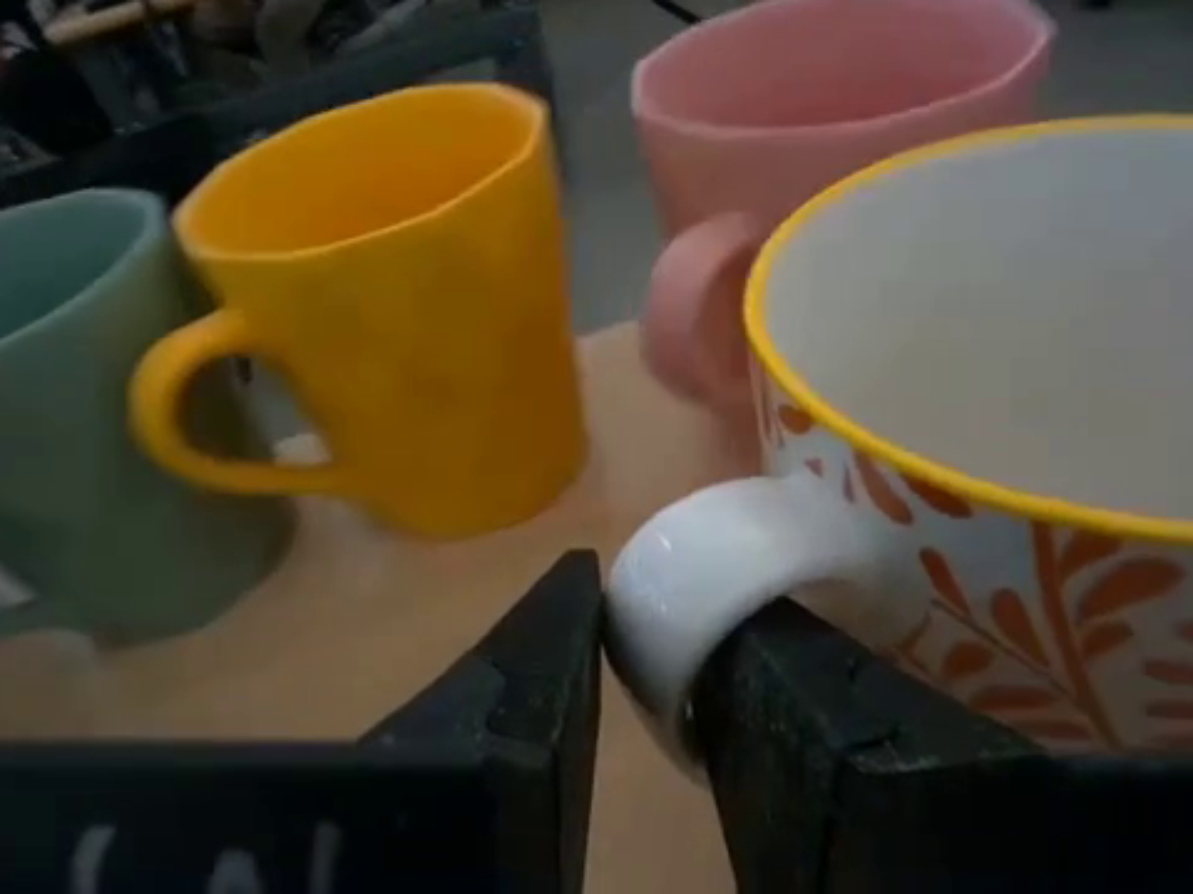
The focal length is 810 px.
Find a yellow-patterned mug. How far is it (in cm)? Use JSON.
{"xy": [341, 276], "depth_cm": 16.1}
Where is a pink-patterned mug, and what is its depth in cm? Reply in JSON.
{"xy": [796, 88], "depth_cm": 21.1}
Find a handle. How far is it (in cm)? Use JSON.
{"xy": [214, 338], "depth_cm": 17.4}
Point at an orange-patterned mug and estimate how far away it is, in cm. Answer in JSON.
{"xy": [1055, 311], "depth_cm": 12.7}
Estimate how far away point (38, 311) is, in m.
0.215
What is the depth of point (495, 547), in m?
0.216
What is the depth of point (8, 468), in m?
0.173
